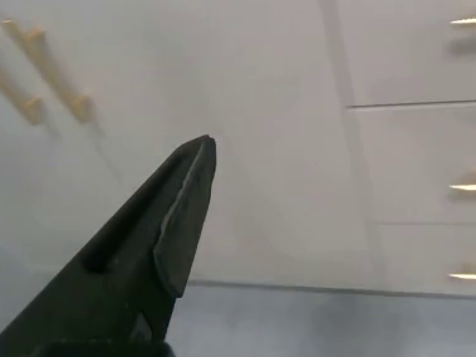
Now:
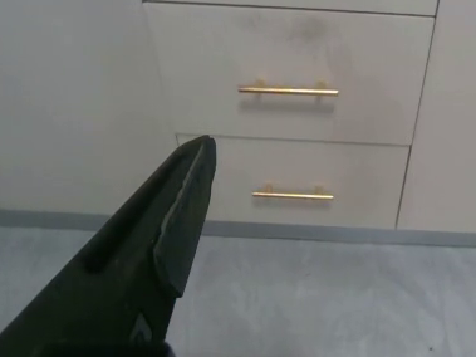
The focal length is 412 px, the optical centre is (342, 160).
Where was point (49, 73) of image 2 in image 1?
[253, 182]
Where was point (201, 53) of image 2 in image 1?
[413, 152]
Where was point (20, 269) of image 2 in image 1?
[226, 345]
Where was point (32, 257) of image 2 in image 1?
[233, 331]
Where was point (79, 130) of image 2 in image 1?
[278, 225]
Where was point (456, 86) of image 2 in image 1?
out of view
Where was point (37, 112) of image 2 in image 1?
[239, 213]
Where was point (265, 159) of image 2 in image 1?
[471, 242]
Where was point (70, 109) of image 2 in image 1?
[271, 210]
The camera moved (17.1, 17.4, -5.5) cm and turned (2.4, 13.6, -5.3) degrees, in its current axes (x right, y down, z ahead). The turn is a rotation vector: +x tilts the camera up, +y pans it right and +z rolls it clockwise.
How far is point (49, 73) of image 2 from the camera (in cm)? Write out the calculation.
Match in image 1: (253, 182)
Lens distortion: small
Without the rotation = (253, 182) rotated by (-2.4, -13.6, 5.3) degrees = (140, 188)
Parallax in y = 188 - 73 = 115 px
Pixels from centre = 188 - 160 = 28 px
Depth = (focal length * move down - pixels from centre * move ahead) / parallax = (412 * 17.4 - 28 * (-5.5)) / 115 = (7168.8 - (-154)) / 115 = 7322.8 / 115 = 63.7 cm
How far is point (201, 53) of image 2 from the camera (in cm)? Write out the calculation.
Match in image 1: (413, 152)
Lens distortion: small
Without the rotation = (413, 152) rotated by (-2.4, -13.6, 5.3) degrees = (314, 171)
Parallax in y = 171 - 53 = 118 px
Pixels from centre = 171 - 160 = 11 px
Depth = (focal length * move down - pixels from centre * move ahead) / parallax = (412 * 17.4 - 11 * (-5.5)) / 118 = (7168.8 - (-60.5)) / 118 = 7229.3 / 118 = 61.3 cm
